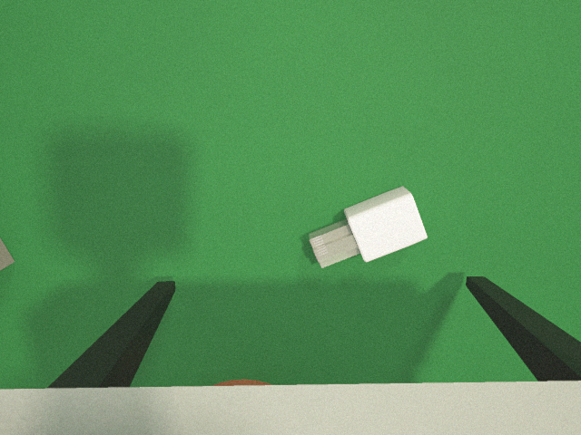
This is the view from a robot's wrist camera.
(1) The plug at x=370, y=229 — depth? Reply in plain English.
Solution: Its depth is about 0.143 meters.
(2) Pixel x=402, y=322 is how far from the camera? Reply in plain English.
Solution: 0.168 meters, roughly.
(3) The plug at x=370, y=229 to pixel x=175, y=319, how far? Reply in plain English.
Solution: About 0.086 meters apart.
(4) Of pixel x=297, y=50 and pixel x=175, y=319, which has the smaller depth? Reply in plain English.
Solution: Pixel x=297, y=50 is closest.
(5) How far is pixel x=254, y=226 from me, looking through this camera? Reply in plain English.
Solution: The depth is 0.158 meters.
